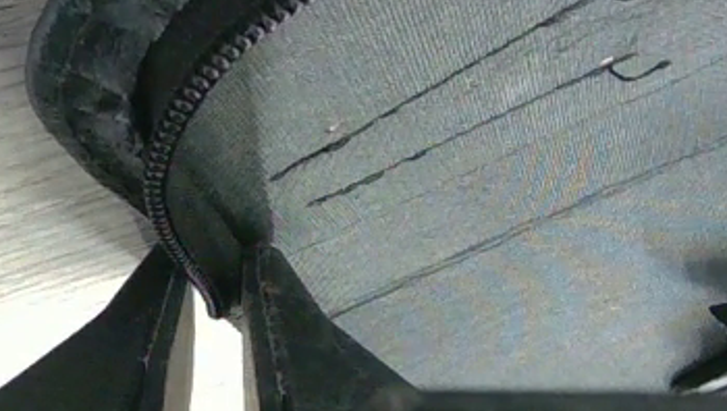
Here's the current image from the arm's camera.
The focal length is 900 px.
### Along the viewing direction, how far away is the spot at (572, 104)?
Looks like 0.145 metres.

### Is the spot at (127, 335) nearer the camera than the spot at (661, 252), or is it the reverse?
The spot at (127, 335), it seems.

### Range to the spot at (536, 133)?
About 0.148 metres from the camera.

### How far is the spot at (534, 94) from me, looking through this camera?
Looks like 0.139 metres.

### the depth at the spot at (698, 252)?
The camera is 0.200 metres from the spot at (698, 252).

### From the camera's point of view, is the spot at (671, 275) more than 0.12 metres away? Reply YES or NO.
YES

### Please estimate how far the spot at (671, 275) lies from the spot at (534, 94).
It's about 0.081 metres.

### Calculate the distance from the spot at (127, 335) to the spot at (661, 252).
It's about 0.130 metres.

